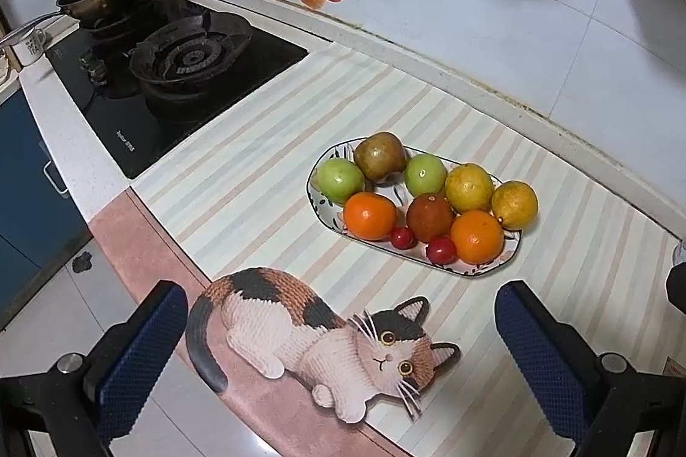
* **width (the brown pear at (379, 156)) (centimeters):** 6.1
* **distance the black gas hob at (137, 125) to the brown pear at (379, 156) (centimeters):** 42.8
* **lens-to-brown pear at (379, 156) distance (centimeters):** 45.6
